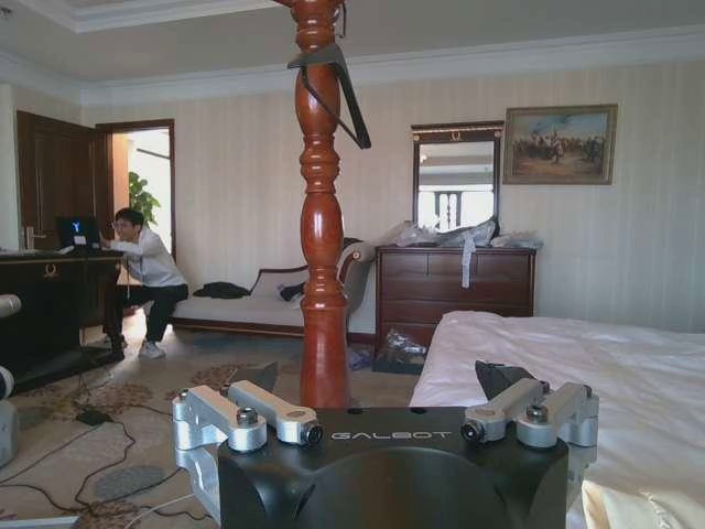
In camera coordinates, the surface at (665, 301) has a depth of 334 cm.
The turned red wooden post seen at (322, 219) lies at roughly 77 cm from the camera.
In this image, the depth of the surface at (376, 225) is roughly 386 cm.
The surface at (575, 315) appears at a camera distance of 350 cm.
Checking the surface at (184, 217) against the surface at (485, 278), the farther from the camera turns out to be the surface at (184, 217).
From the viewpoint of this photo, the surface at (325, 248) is 78 cm away.
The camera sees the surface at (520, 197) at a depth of 356 cm.
